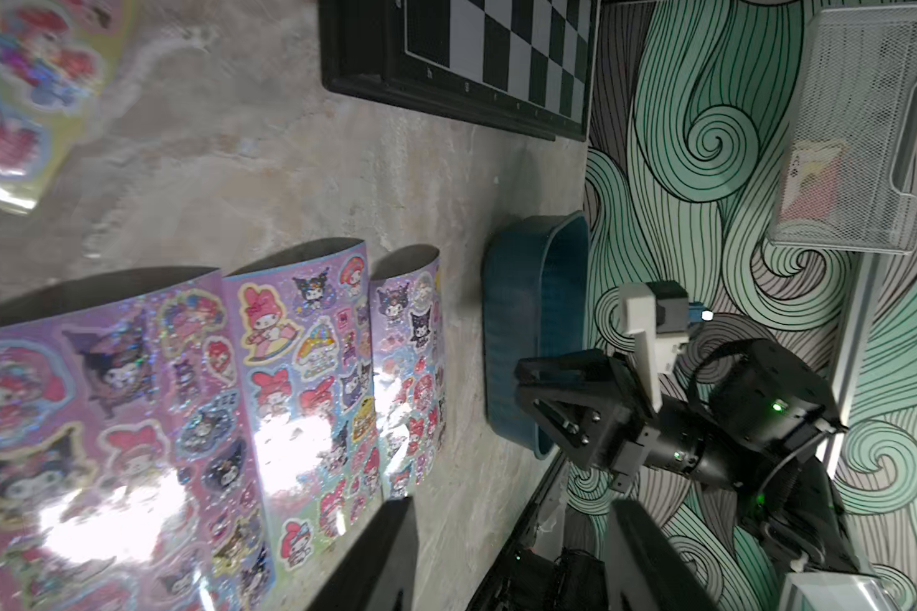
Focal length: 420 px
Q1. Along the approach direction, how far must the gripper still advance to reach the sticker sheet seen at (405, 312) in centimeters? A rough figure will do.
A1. 20 centimeters

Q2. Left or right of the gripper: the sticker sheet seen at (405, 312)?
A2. left

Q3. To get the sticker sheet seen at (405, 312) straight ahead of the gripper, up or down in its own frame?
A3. down

